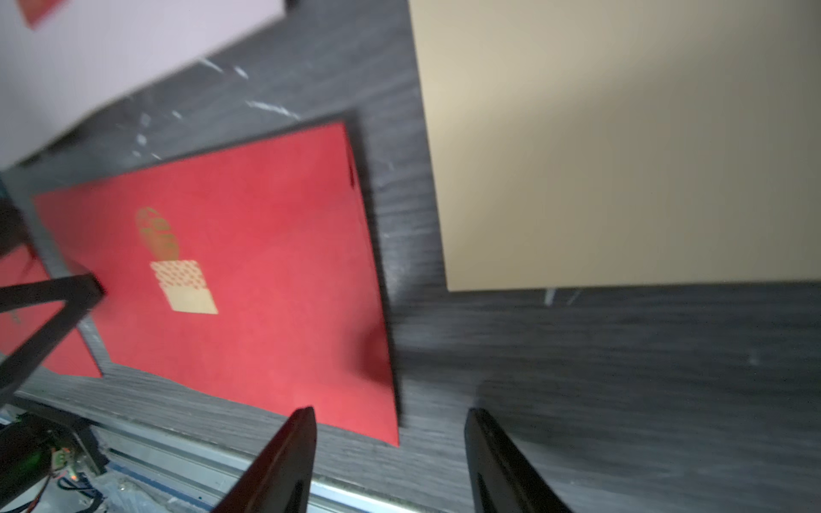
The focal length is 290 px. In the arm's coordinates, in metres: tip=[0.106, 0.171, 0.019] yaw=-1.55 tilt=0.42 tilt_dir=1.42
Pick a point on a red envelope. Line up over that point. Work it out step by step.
Red envelope: at (232, 236)
Spot straight below the gripper: (415, 391)
Gap right in the image: about -0.075 m
Gap up in the image: about 0.048 m
Image right, in the arm's axes = (cos(yaw), sin(yaw)) = (cos(-1.55), sin(-1.55)) = (0.021, -1.000)
Image up, in the arm's axes = (-sin(yaw), cos(yaw)) = (1.000, 0.021)
Move = gap right * image right + gap up * image up = -0.075 * (0.021, -1.000) + 0.048 * (1.000, 0.021) = (0.046, 0.076) m
Goal = tip + move = (0.106, 0.171) + (0.046, 0.076) = (0.152, 0.247) m
Distance to move = sqrt(0.046^2 + 0.076^2) = 0.089 m
Lined up before moving (within 0.02 m)? 0.089 >= 0.02, so no
